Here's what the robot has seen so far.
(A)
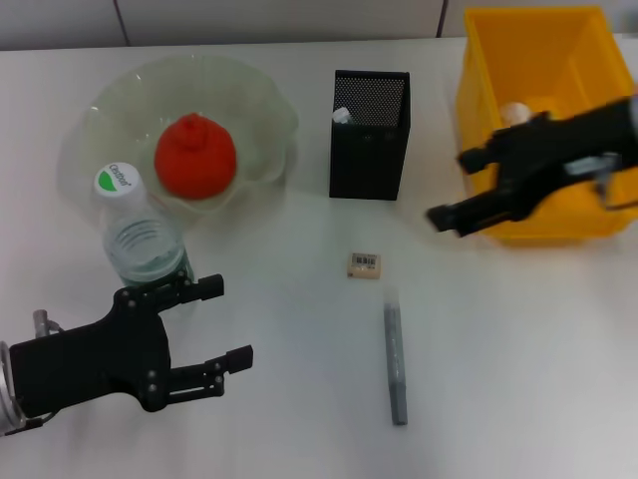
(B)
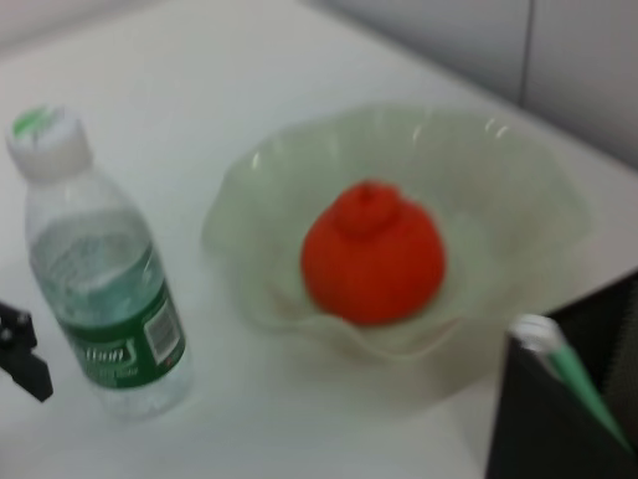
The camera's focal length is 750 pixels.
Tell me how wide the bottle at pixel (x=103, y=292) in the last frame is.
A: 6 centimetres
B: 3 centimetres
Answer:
A
